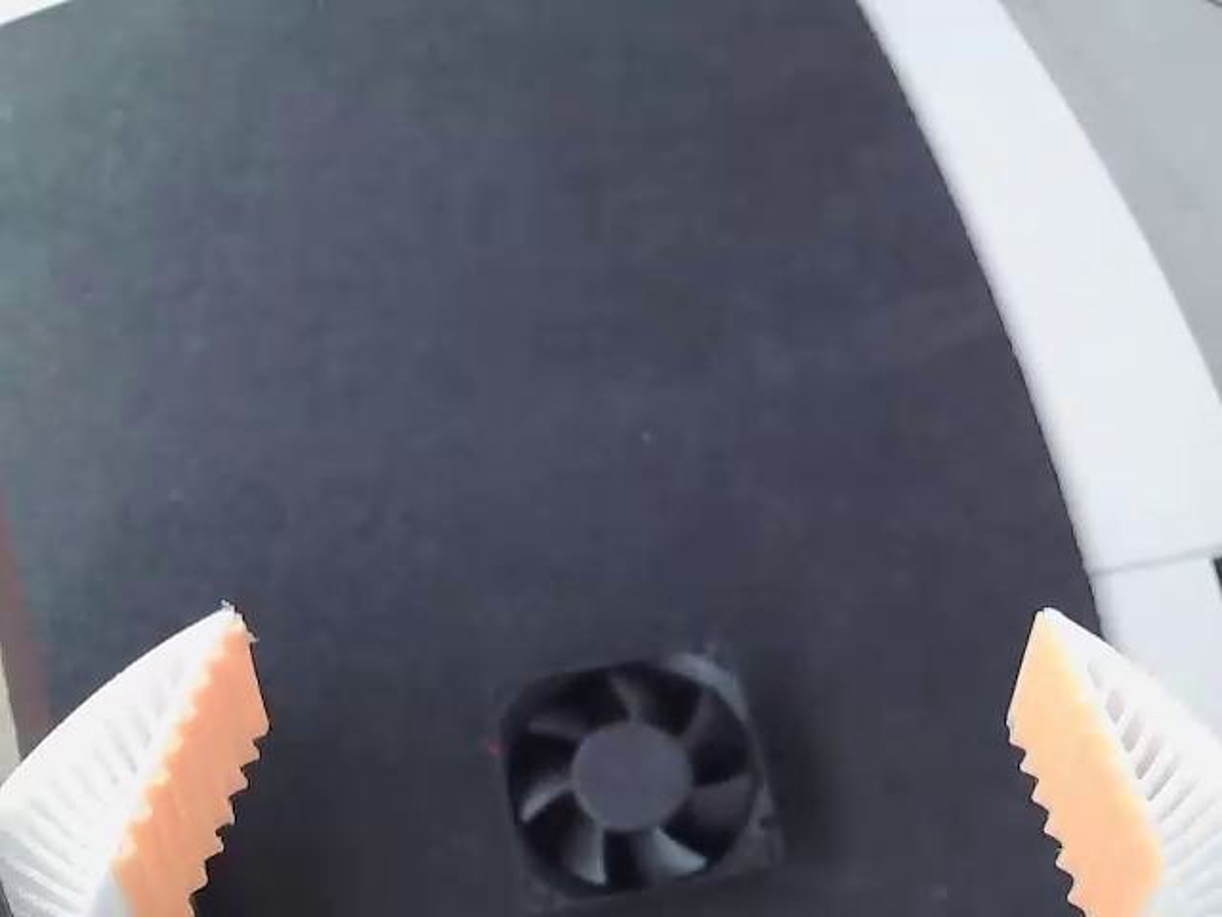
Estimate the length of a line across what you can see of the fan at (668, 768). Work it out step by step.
True size ≈ 9.0 cm
Endpoints: (513, 801), (754, 750)
Apparent size = √((754 - 513)² + (801 - 750)²) = 246 px
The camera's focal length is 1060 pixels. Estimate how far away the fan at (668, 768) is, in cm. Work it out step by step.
Depth = focal length × true size / apparent size = 1060 × 9.0 / 246 = 38.8 cm
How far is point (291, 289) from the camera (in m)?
0.52
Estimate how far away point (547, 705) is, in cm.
38.2
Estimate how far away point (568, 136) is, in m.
0.58
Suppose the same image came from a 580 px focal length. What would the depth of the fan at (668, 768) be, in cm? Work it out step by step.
Depth = focal length × true size / apparent size = 580 × 9.0 / 246 = 21.2 cm
